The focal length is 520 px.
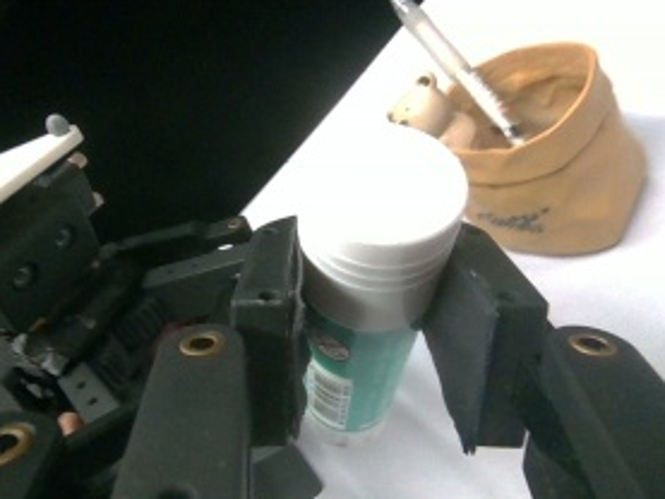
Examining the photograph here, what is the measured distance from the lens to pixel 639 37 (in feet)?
1.022

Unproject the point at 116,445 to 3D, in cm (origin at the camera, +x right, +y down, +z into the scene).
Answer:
(-2.8, 2.5, 6.6)

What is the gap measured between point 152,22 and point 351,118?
0.334 metres

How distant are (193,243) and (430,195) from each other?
0.433ft

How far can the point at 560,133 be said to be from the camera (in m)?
0.198

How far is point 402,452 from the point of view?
245 mm

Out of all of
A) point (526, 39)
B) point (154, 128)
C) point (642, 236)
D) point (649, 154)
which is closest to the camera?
point (642, 236)

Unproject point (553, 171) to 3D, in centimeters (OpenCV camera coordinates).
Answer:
(8.7, -3.1, 20.9)

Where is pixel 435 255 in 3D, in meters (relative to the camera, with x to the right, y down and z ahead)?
(0.016, 0.001, 0.084)

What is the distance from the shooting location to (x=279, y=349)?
0.251 ft

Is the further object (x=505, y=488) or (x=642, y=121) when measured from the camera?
(x=642, y=121)

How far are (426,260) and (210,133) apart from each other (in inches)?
26.89

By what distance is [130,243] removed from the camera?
0.662 feet

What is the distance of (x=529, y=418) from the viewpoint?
0.251 feet

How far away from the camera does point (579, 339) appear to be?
0.073 metres

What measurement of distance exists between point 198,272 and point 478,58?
12.66 inches

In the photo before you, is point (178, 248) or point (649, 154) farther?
point (649, 154)

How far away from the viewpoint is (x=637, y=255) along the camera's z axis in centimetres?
23.1

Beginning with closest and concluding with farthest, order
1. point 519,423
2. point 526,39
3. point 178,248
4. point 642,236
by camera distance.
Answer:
point 519,423
point 178,248
point 642,236
point 526,39

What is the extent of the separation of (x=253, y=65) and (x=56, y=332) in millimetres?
622

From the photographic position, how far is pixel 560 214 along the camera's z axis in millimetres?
225

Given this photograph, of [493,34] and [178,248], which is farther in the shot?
[493,34]
